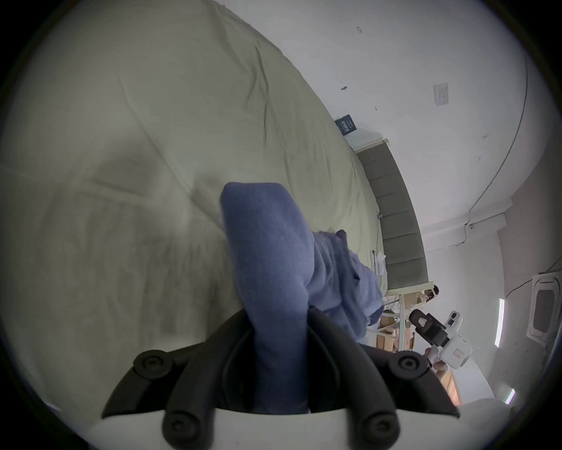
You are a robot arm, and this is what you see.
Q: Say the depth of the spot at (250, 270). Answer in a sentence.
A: Looking through the camera, the spot at (250, 270) is about 2.9 inches away.
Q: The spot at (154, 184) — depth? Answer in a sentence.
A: From the viewpoint of this photo, the spot at (154, 184) is 3.3 inches away.
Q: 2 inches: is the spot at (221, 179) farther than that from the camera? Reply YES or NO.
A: YES
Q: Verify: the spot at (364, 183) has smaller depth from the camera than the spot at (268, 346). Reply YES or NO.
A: NO
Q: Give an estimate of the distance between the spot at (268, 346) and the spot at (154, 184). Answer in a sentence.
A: The real-world distance between the spot at (268, 346) and the spot at (154, 184) is approximately 4.5 inches.
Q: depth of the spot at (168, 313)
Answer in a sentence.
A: The spot at (168, 313) has a depth from the camera of 2.9 inches.
